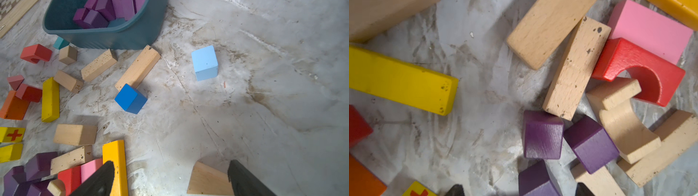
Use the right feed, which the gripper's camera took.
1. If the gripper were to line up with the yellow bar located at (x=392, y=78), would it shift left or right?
Left, judging by the image.
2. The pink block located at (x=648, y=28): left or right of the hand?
I'd say right.
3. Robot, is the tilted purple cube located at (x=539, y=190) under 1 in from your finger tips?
no
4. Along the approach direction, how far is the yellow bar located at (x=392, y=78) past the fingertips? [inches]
Around 2.1 in forward.
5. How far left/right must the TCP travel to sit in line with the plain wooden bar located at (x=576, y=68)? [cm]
4.4 cm right, approximately.
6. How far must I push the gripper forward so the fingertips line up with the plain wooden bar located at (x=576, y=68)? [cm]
6.3 cm.
